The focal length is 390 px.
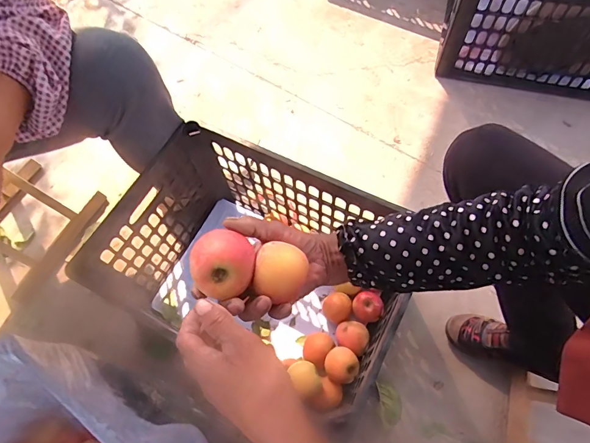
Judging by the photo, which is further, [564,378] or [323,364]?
[323,364]

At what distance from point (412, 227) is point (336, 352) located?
1.179ft

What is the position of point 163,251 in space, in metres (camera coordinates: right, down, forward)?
(-0.267, 0.061, 0.787)

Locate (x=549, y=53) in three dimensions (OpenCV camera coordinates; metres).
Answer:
(0.563, -0.372, 0.858)

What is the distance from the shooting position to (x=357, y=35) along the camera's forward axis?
41.35 inches

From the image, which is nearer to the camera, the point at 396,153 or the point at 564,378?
the point at 564,378

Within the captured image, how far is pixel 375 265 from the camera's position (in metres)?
0.40

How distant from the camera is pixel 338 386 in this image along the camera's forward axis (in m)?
0.66

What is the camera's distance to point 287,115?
3.225 feet

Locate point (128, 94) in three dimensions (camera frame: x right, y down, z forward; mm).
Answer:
(-238, -182, 553)

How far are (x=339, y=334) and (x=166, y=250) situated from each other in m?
0.38

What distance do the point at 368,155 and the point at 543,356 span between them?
0.53 metres

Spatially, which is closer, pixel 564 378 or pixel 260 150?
pixel 564 378

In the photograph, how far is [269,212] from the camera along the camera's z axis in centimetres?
82.0

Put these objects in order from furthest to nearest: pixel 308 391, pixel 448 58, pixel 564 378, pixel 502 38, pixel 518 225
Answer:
pixel 448 58 → pixel 502 38 → pixel 308 391 → pixel 564 378 → pixel 518 225

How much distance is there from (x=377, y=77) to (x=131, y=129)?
664 millimetres

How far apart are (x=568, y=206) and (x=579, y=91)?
0.80 m

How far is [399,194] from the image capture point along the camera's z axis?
889mm

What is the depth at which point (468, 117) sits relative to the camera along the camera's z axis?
934 mm

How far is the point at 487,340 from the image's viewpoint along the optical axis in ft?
2.31

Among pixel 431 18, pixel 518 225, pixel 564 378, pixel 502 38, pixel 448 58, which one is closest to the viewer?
pixel 518 225

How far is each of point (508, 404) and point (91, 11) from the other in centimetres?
147.8

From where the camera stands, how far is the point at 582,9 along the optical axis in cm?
74.5
